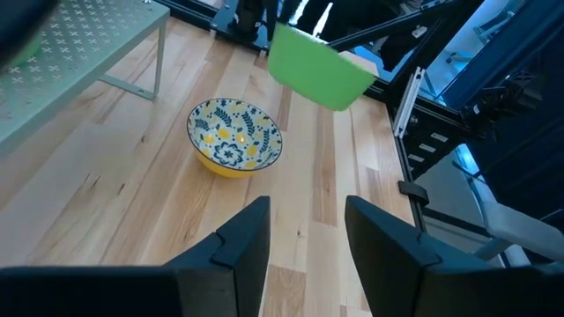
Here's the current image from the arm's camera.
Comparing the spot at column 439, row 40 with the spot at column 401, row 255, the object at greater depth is the spot at column 439, row 40.
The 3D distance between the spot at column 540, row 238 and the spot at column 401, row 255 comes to 0.88 m.
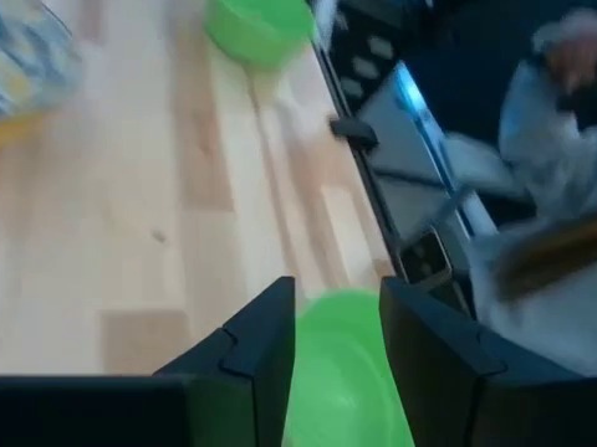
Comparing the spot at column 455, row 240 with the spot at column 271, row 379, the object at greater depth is the spot at column 455, row 240.
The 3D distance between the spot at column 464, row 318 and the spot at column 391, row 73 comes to 0.69 m.
